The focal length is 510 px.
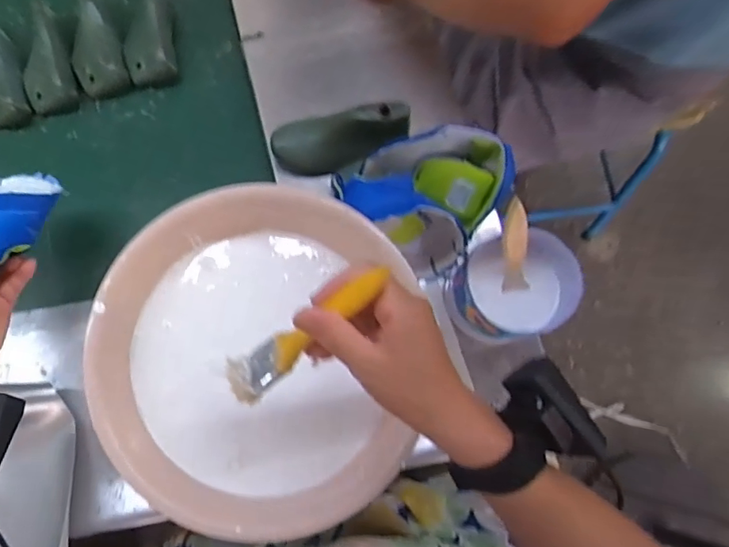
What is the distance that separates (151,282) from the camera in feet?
1.602

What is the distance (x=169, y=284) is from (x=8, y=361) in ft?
0.742

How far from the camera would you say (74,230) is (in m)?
0.607

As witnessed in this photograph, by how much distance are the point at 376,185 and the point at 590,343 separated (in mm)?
1019

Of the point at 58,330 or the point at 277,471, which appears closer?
the point at 277,471

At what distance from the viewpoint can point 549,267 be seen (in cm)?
56.6

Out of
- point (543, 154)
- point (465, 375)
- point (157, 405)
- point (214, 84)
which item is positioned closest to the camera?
point (157, 405)

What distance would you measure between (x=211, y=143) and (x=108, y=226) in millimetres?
179

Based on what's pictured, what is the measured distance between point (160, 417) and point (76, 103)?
45.6cm

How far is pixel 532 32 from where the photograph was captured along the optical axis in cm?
59.0

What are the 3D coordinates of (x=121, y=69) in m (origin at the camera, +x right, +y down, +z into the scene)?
(-0.321, -0.270, 0.646)

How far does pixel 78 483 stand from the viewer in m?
0.487

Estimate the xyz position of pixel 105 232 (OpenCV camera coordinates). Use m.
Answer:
(-0.328, -0.053, 0.607)

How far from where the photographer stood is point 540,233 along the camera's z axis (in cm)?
57.0

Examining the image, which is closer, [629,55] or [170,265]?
[170,265]

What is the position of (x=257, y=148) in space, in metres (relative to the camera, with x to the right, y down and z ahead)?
(-0.149, -0.169, 0.693)

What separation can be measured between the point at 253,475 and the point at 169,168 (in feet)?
1.259

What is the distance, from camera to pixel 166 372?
0.483 m

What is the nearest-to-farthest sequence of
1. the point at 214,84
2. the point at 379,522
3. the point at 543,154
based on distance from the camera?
the point at 379,522 < the point at 214,84 < the point at 543,154

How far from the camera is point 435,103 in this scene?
2.355 ft

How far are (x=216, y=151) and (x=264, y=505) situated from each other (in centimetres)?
46.8

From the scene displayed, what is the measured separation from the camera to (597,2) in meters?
0.533
